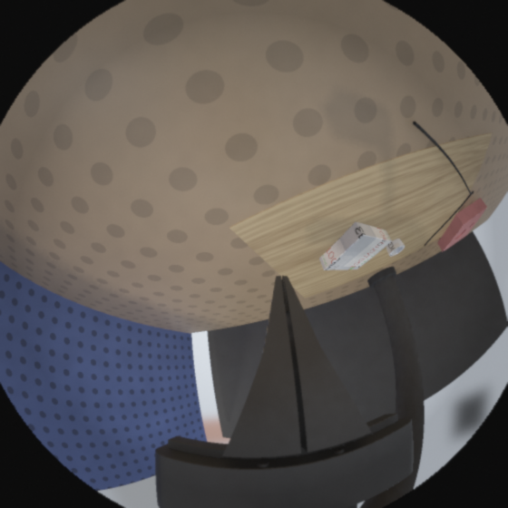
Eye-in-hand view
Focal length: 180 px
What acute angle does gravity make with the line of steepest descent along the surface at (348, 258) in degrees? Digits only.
90
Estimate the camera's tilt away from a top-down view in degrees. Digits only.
58
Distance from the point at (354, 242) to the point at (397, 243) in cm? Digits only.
14.0
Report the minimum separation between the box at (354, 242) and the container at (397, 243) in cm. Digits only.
5.6
